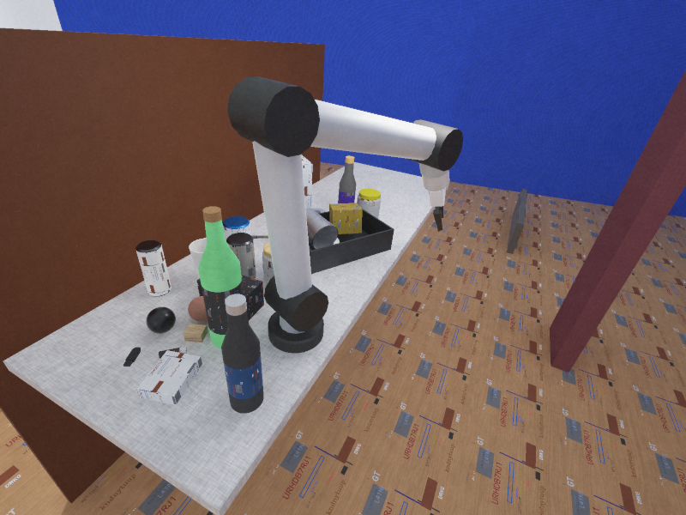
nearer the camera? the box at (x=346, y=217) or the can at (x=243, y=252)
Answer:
The can
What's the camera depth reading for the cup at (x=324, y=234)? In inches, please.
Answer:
41.7 inches
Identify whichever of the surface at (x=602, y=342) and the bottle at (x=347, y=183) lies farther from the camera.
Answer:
The surface at (x=602, y=342)
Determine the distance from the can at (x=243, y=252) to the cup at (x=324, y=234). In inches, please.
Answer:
10.8 inches
